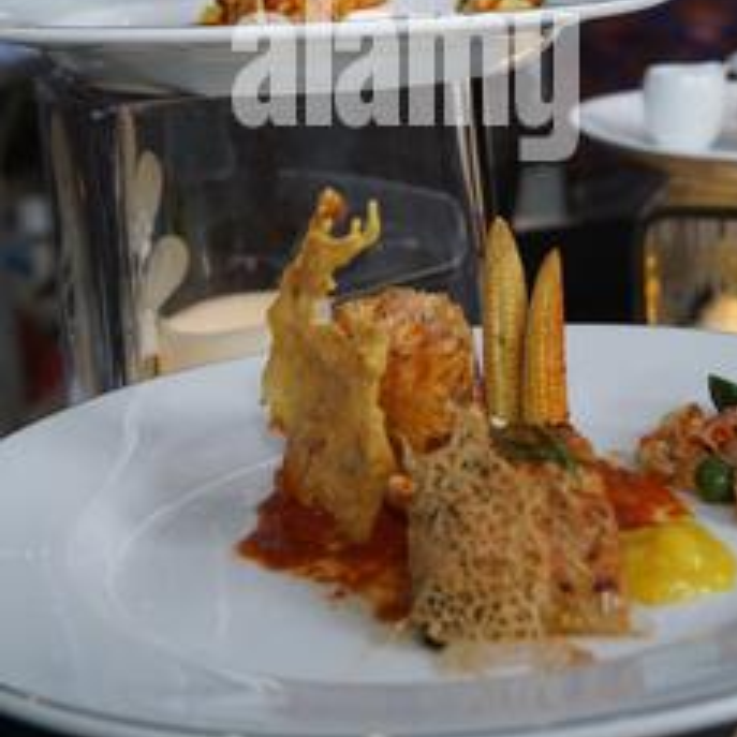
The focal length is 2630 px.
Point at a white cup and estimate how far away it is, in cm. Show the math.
Pixel: (687, 104)
Edge pixels: (664, 143), (706, 62)
Span in the image = sqrt((706 - 664)^2 + (143 - 62)^2) = 91 px
Physical span ≈ 6.5 cm
Distance from the camera = focal length * physical span / span in the image = 2630 * 6.5 / 91 = 187.9 cm
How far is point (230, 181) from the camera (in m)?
1.594
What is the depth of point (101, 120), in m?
1.570
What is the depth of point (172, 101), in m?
1.571
